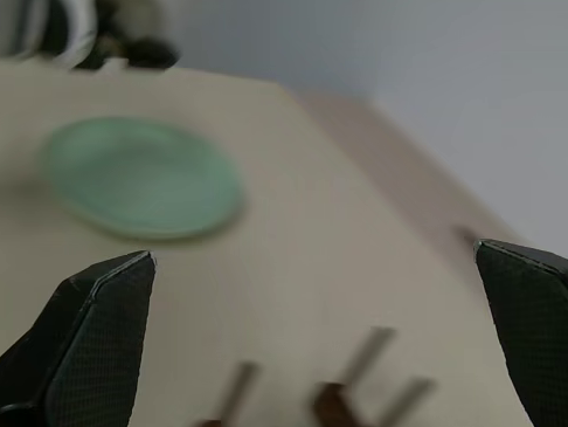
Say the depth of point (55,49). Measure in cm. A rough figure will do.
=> 28 cm
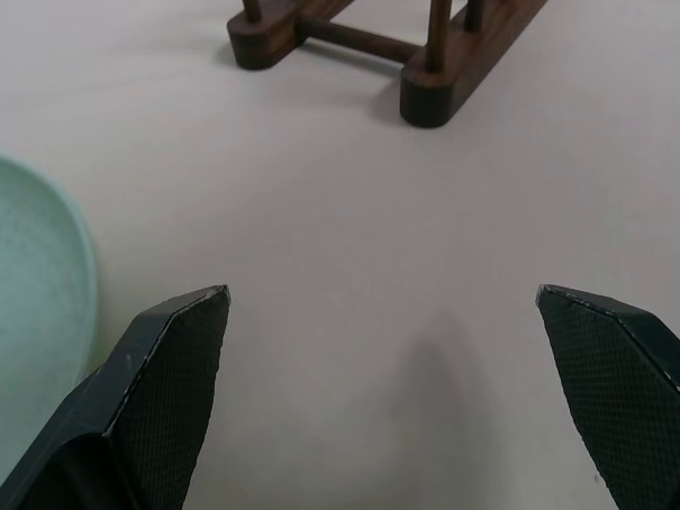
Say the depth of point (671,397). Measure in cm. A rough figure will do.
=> 6 cm
